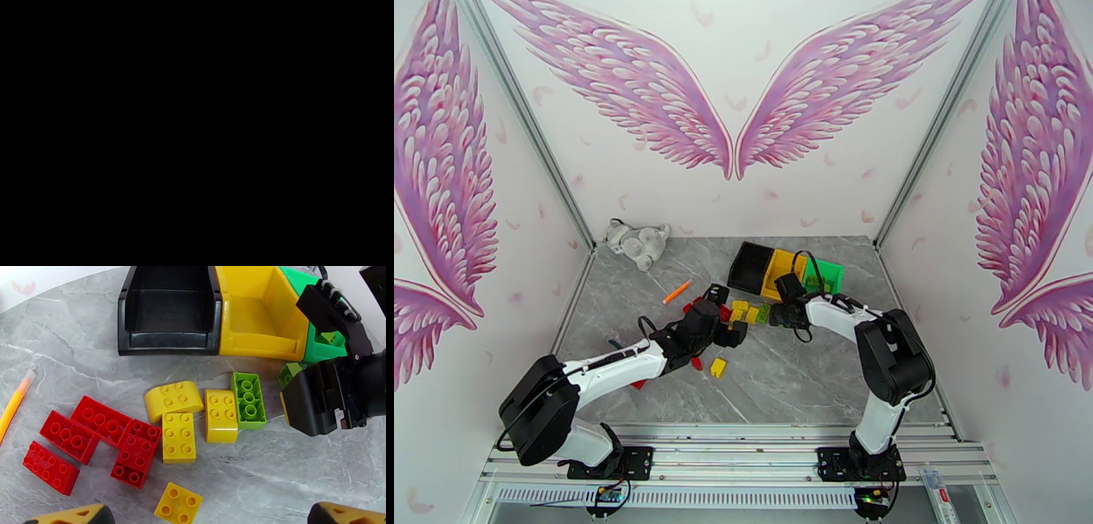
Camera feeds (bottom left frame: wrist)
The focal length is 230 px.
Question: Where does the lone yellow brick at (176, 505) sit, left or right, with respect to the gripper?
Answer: left

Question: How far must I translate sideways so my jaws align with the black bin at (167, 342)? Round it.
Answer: 5 cm to the left

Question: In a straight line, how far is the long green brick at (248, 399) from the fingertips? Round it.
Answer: about 19 cm

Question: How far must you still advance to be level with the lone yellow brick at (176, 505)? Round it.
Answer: about 6 cm

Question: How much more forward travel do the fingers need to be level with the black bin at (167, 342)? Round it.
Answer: about 20 cm

